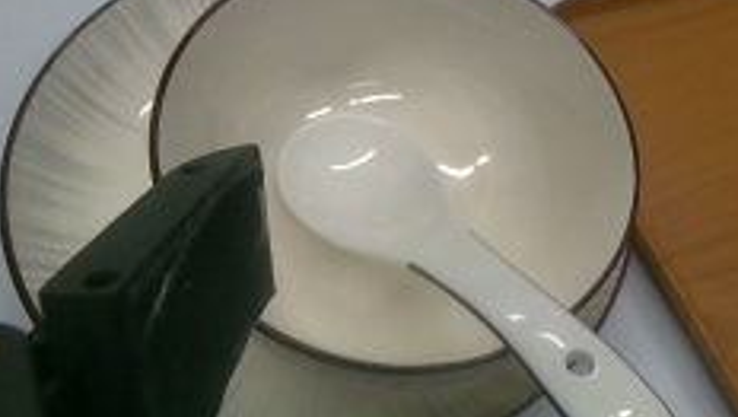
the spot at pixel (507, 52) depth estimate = 19.2 cm
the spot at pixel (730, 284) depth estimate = 22.5 cm
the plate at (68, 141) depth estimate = 20.8 cm
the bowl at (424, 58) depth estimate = 20.2 cm
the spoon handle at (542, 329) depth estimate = 13.7 cm
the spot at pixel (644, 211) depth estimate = 23.6 cm
